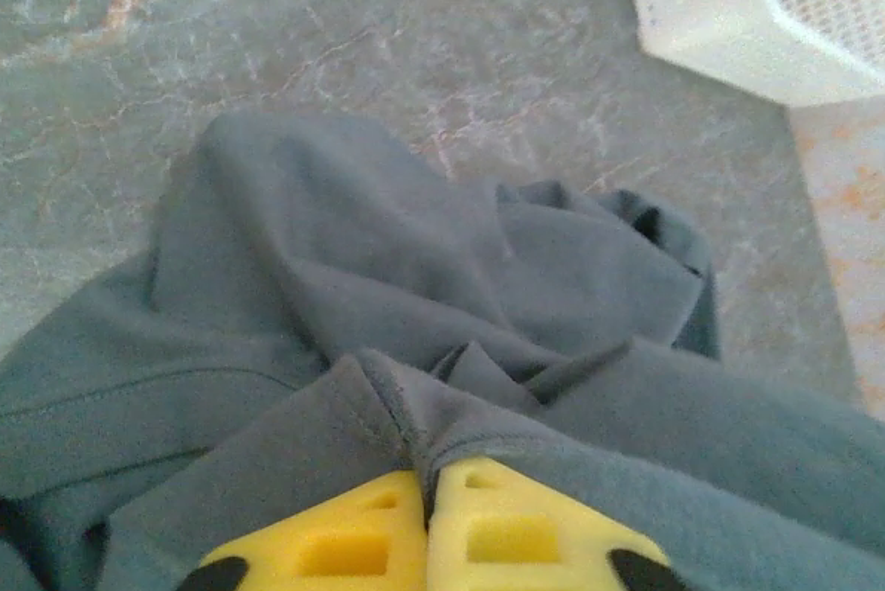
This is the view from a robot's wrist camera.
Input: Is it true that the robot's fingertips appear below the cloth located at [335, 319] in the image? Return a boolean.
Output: True.
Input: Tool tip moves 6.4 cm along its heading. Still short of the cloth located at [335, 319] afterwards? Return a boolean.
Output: true
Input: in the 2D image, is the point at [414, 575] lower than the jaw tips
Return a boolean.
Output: True.
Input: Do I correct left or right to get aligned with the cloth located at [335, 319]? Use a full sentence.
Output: With the gripper as reference, the cloth located at [335, 319] sits to the left.
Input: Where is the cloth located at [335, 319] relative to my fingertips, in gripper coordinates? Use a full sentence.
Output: The gripper should go 3.2 cm to the left, 3.1 cm down and 10.5 cm forward.
